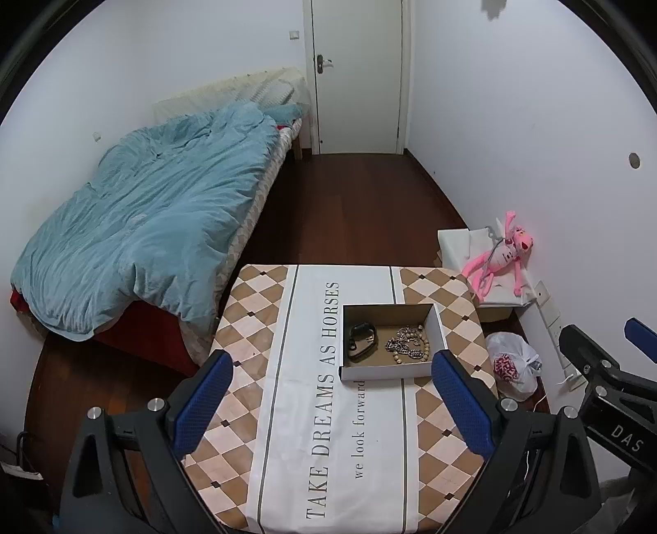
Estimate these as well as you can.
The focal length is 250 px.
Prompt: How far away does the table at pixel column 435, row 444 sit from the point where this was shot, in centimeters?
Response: 33 cm

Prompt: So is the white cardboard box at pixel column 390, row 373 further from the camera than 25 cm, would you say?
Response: Yes

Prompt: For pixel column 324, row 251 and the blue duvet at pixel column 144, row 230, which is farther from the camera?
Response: Pixel column 324, row 251

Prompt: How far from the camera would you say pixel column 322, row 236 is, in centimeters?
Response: 142 cm

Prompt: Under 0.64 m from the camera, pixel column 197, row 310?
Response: Yes

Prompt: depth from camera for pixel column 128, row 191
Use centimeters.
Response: 86 cm

